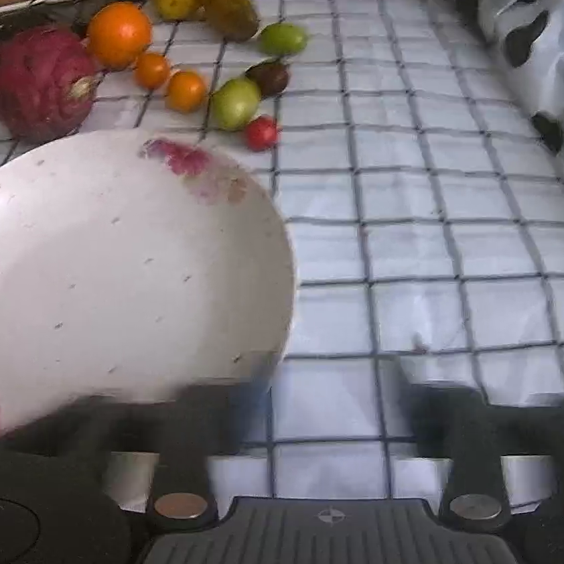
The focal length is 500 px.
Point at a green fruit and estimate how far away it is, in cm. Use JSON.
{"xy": [234, 106], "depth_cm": 29.6}
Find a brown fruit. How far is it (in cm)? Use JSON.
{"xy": [270, 76], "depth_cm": 32.0}
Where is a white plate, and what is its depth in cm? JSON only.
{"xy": [126, 263], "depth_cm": 23.5}
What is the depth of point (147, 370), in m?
0.202
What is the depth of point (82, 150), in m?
0.253
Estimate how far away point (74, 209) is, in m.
0.251
